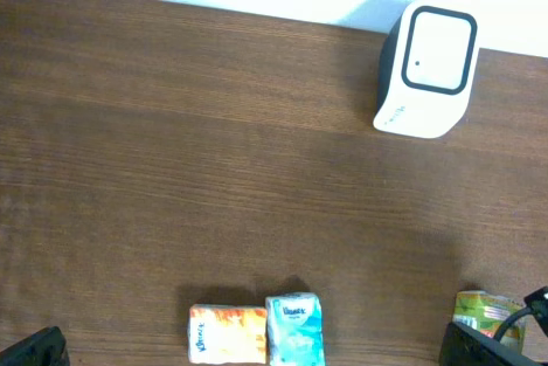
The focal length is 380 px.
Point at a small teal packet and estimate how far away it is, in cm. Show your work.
Location: (293, 309)
Opposite edges: (269, 335), (321, 331)
Span in pixels = sqrt((321 - 269)**2 + (335 - 331)**2) = 52 px
True span ~ 5.1 cm
Depth = focal length * true span / span in pixels = 380 * 5.1 / 52 = 37.3 cm
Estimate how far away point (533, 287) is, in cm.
43.6
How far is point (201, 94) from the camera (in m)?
0.449
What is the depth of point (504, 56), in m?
0.504
